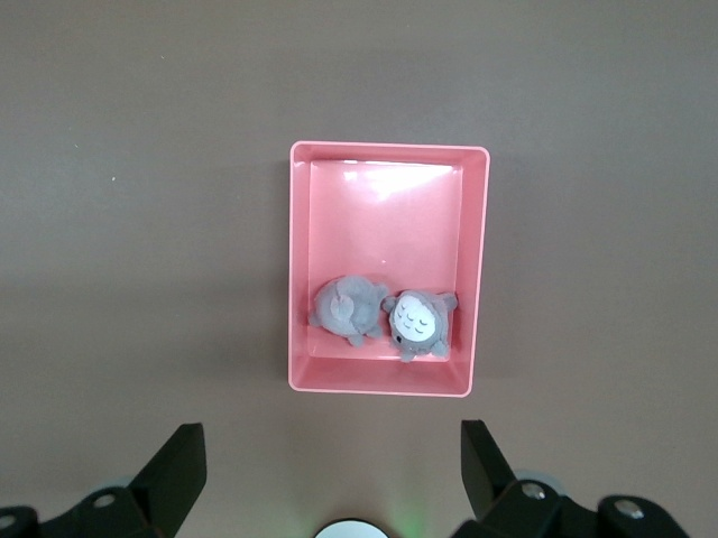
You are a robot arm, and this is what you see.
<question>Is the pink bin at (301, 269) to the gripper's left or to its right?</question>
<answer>The pink bin at (301, 269)? left.</answer>
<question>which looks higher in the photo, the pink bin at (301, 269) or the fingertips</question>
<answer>The pink bin at (301, 269) is higher in the photo.</answer>
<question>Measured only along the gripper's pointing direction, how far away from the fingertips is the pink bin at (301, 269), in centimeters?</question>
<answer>Roughly 44.3 cm.</answer>
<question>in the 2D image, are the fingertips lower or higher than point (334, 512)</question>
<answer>In the 2D image, the fingertips appear higher than point (334, 512).</answer>
